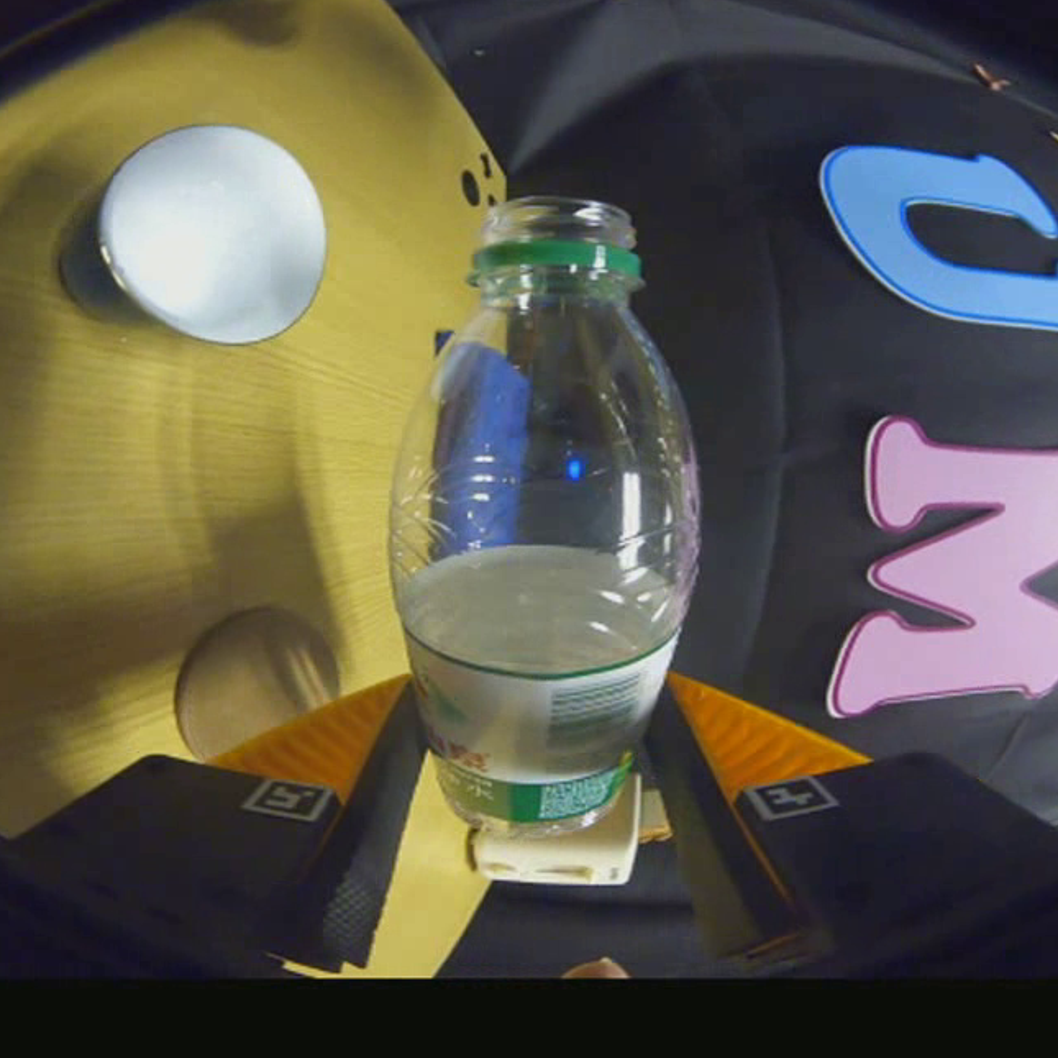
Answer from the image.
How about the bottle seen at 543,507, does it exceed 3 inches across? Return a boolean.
False

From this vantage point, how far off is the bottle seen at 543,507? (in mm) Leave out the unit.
90

